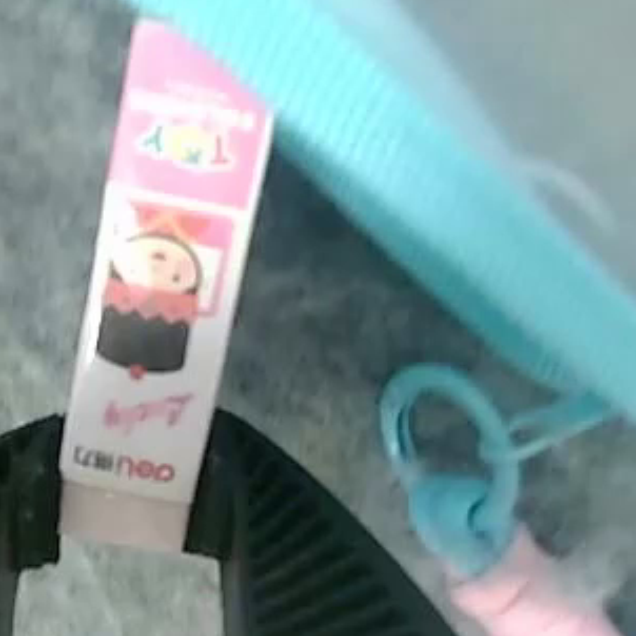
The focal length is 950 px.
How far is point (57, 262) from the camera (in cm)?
13.1
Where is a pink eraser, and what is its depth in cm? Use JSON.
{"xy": [161, 297], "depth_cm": 10.6}
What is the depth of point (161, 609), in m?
0.14
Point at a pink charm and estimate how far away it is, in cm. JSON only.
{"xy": [538, 628], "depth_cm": 13.5}
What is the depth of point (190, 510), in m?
0.12
